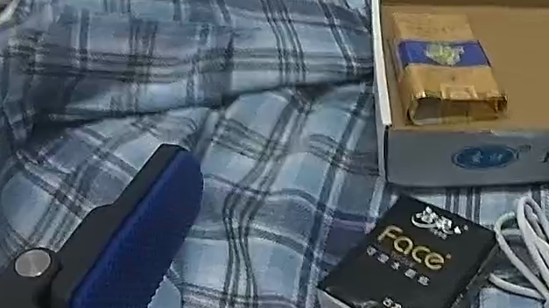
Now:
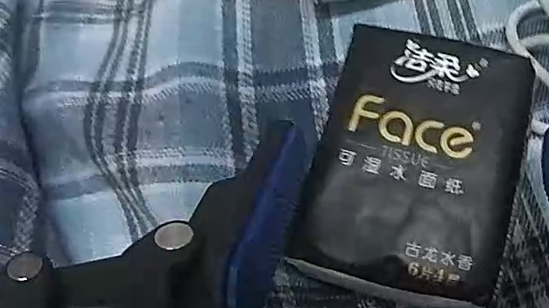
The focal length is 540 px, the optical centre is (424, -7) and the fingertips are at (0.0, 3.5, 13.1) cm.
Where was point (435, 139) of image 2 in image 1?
[422, 256]
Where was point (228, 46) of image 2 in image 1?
[325, 191]
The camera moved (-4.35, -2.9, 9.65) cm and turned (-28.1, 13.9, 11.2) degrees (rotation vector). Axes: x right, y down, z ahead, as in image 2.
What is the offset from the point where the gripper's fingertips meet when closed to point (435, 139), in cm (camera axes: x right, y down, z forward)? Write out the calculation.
Match in image 1: (422, 256)
Lens distortion: too large to triangulate
Estimated depth ~ 12.0 cm
Right of the camera = (x - centre x) * depth / focal length = (435 - 424) * 12.0 / 540 = 0.2 cm
Down from the camera = (y - centre y) * depth / focal length = (139 - (-7)) * 12.0 / 540 = 3.2 cm
Offset = (right, down, depth) - fingertips = (0.2, 3.2, 12.0) - (0.0, 3.5, 13.1) = (0.2, -0.3, -1.1) cm
Between the fingers? yes
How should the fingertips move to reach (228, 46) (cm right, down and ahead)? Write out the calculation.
Match in image 1: (325, 191)
Lens distortion: too large to triangulate
Estimated depth ~ 15.0 cm
Right of the camera ~ -5.7 cm
Down from the camera ~ 1.6 cm
Offset = (right, down, depth) - fingertips = (-5.7, 1.6, 15.0) - (0.0, 3.5, 13.1) = (-5.7, -1.9, 1.9) cm
Between the fingers? no
